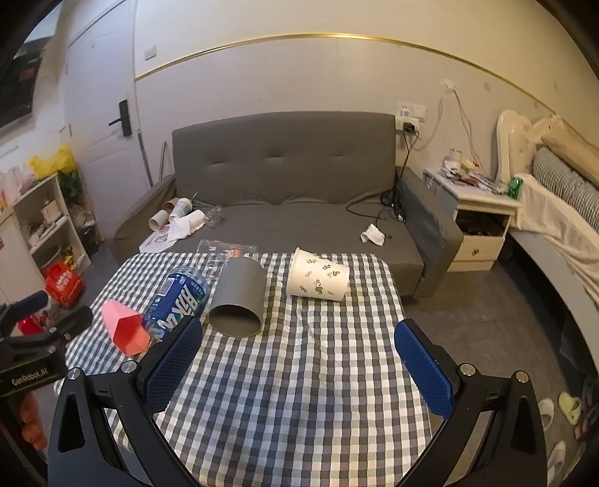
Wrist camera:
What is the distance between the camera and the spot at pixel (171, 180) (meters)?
~1.116 m
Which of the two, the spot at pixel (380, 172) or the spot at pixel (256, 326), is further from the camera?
the spot at pixel (380, 172)
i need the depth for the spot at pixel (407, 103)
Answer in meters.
~0.910 m
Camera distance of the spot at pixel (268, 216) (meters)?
~1.015 m
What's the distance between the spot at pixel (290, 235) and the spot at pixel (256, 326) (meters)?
~0.596 m
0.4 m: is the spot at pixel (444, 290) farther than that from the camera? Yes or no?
yes
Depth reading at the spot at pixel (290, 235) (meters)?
~0.875 m
